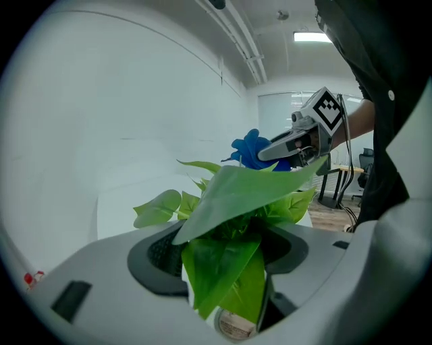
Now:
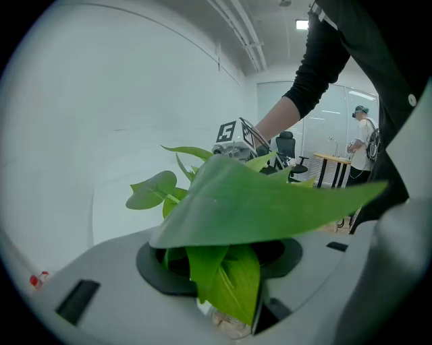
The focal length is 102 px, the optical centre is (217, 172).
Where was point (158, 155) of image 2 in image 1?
[164, 166]
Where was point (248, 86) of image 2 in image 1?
[249, 99]
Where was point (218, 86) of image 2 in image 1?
[221, 100]
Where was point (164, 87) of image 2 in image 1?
[170, 101]
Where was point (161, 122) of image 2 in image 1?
[167, 134]
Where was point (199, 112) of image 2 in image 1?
[203, 125]
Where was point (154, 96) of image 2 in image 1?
[161, 109]
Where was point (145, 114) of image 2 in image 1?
[152, 126]
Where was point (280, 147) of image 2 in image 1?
hidden
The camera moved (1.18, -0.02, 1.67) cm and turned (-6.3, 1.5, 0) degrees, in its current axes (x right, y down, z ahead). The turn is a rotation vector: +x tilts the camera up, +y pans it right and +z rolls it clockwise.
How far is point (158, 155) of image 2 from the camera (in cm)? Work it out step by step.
Match in image 1: (164, 166)
Lens distortion: too large to triangulate
Depth ≈ 73.2 cm
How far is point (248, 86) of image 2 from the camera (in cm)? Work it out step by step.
Match in image 1: (249, 99)
Lens distortion: too large to triangulate
Depth ≈ 207.1 cm
